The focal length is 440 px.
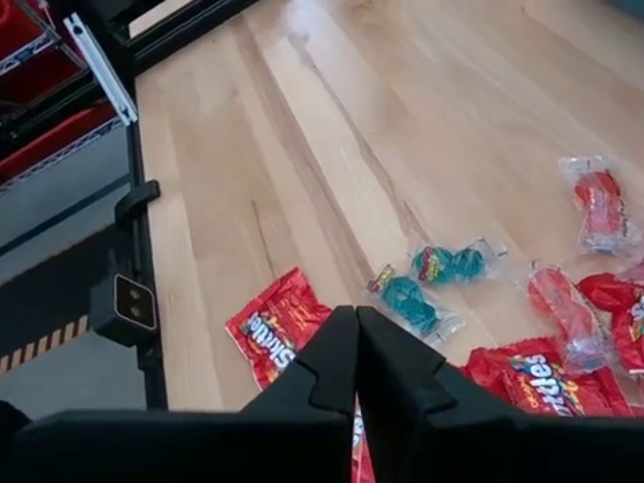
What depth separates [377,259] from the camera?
1.072 ft

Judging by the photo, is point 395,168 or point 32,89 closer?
point 395,168

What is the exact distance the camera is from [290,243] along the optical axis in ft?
1.199

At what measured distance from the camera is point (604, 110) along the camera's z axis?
32.2cm

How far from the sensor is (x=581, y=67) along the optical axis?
0.350 m

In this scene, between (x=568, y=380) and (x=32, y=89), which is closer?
(x=568, y=380)

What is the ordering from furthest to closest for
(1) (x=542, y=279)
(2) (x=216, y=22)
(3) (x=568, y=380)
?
1. (2) (x=216, y=22)
2. (1) (x=542, y=279)
3. (3) (x=568, y=380)

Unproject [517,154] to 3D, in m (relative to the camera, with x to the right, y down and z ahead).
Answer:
(0.147, -0.065, 0.330)

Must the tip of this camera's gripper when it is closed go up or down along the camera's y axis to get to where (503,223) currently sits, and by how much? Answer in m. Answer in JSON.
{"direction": "up", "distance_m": 0.032}

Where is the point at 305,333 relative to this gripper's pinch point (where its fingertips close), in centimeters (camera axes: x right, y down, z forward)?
(-2.0, 4.6, 19.6)

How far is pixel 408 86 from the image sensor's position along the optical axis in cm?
41.1

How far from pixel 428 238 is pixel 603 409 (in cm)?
14.9

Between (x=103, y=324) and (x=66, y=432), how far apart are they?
33.0 centimetres

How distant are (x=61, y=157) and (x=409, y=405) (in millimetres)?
1876

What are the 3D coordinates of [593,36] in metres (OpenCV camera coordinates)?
(0.225, -0.169, 0.361)

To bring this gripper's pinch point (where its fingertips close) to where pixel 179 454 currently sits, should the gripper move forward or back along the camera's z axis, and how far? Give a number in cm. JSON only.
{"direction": "back", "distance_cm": 7.5}

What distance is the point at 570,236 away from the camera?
28.3cm

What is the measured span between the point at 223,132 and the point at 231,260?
0.578 feet

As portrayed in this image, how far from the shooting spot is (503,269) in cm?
28.8

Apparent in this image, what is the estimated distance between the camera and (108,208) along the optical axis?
6.284 feet

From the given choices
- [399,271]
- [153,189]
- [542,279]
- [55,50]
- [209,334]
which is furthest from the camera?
[55,50]

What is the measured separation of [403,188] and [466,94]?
108 millimetres

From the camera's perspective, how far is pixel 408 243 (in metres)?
0.325

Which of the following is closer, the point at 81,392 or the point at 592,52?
the point at 592,52

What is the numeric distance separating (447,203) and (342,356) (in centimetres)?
27.5

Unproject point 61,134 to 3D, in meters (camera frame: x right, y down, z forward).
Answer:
(-0.940, -0.384, 1.532)

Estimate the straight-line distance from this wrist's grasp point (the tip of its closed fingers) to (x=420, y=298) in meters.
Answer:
0.194
